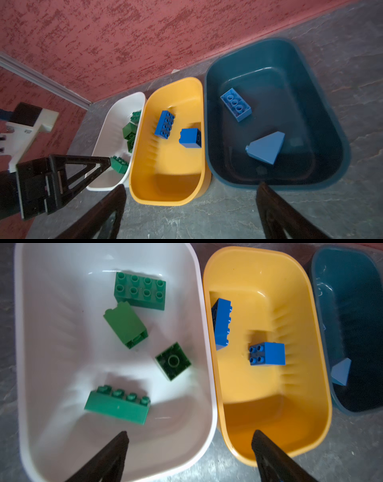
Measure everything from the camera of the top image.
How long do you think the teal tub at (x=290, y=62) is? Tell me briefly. Around 24.0 centimeters long.
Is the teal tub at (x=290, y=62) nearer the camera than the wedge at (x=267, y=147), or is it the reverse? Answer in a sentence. Pretty sure it's the wedge.
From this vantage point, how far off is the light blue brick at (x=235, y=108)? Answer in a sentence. That's 26.7 centimeters.
